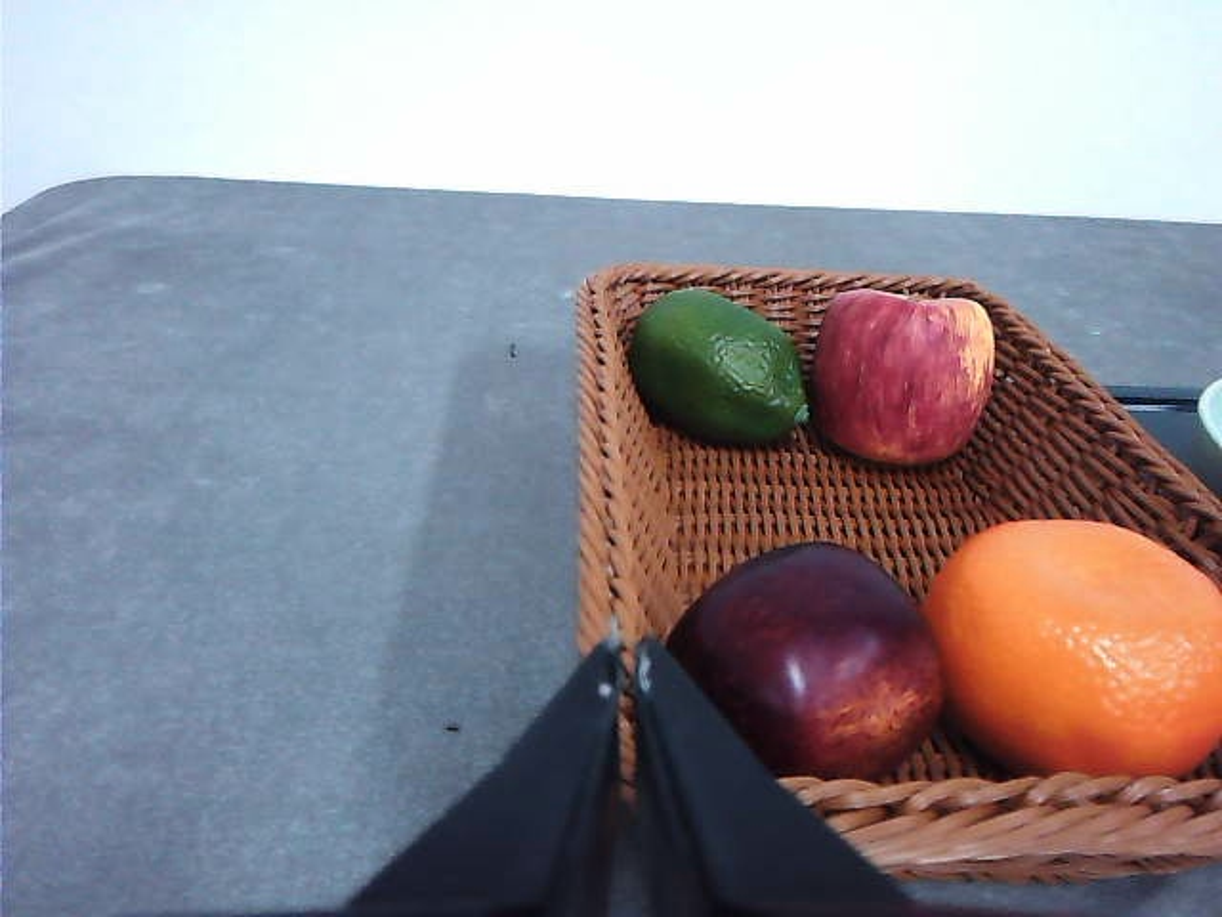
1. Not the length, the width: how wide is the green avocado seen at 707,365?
about 3.1in
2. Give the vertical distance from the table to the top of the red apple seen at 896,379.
about 3.2in
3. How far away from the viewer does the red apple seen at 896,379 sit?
about 13.0in
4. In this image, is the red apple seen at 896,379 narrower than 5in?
yes
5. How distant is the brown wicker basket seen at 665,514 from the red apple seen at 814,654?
about 5.2in
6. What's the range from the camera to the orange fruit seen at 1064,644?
about 8.2in
